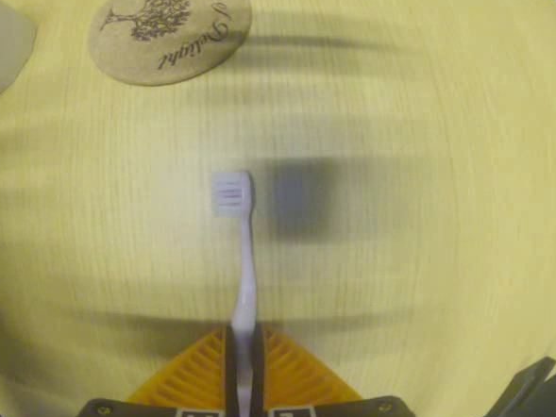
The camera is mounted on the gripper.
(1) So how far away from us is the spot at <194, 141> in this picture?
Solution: Approx. 158 mm.
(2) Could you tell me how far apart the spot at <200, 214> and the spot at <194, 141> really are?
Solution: Approx. 44 mm.
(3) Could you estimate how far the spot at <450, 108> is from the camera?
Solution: Approx. 172 mm.
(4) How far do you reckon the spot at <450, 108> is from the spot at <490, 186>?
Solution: Approx. 62 mm.
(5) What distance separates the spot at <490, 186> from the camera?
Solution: Approx. 173 mm.
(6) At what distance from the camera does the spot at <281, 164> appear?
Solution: Approx. 164 mm.
